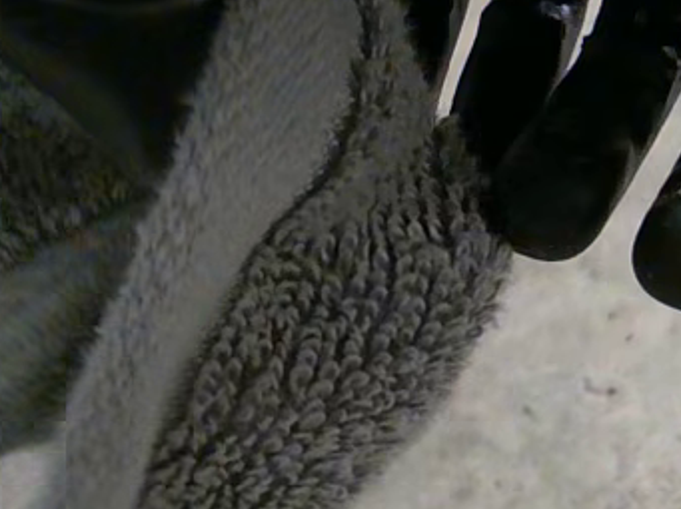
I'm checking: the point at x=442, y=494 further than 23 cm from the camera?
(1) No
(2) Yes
2

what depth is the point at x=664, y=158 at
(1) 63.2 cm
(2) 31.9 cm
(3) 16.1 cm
1

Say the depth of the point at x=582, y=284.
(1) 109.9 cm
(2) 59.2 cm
2

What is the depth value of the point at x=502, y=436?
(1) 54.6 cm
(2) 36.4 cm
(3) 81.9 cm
1

